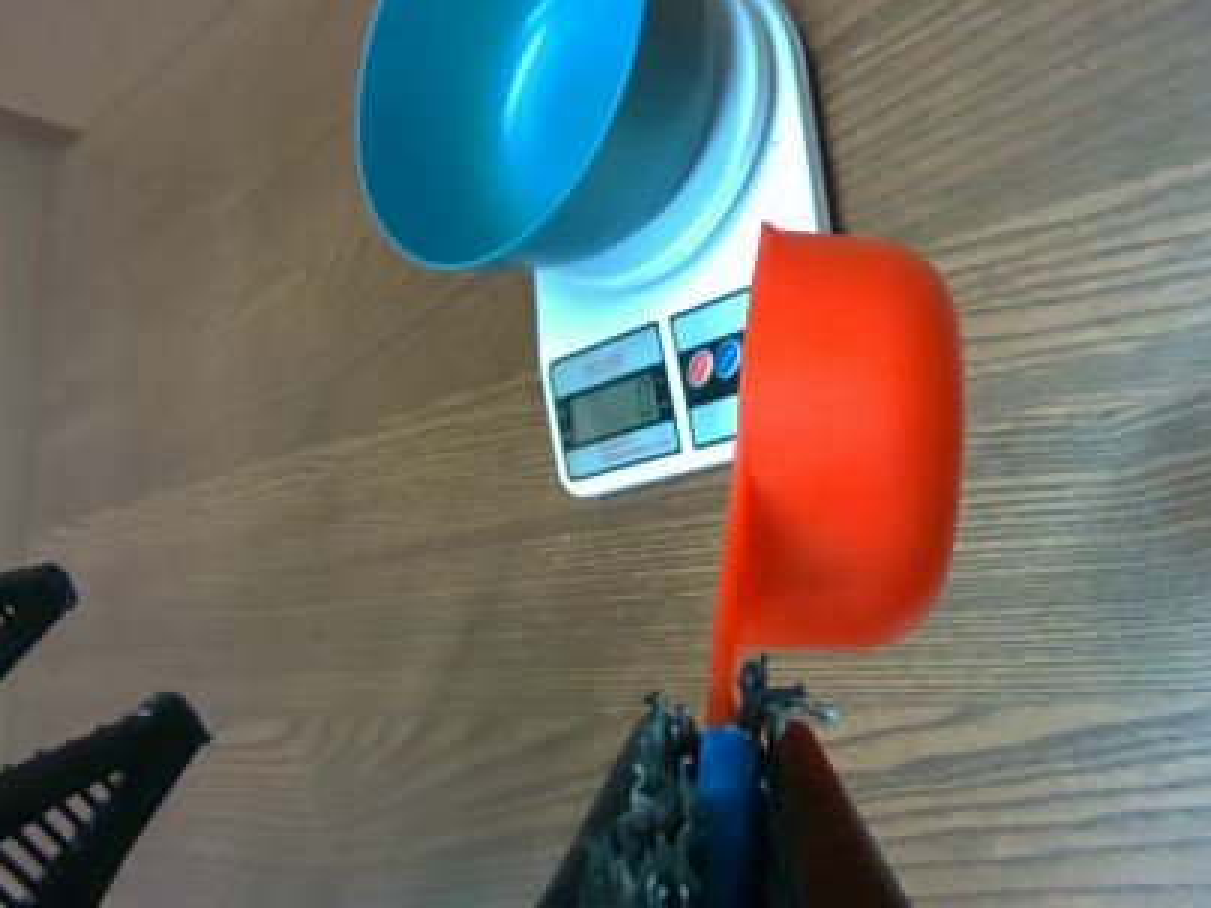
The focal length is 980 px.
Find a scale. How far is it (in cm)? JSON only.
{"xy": [645, 307], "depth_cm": 40.5}
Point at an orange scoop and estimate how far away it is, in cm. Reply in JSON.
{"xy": [858, 501], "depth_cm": 10.6}
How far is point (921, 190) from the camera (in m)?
0.360
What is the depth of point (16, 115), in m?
0.874
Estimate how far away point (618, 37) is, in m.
0.411
